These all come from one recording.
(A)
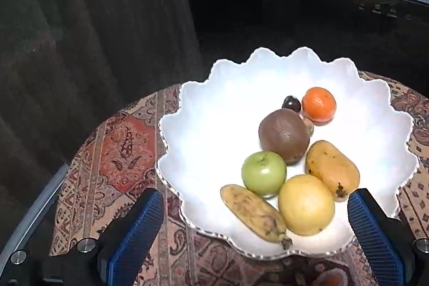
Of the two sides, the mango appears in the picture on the right.
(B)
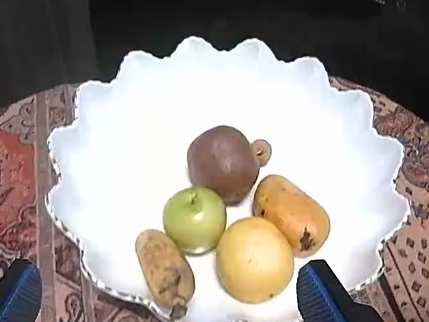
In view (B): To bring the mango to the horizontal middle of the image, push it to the left.
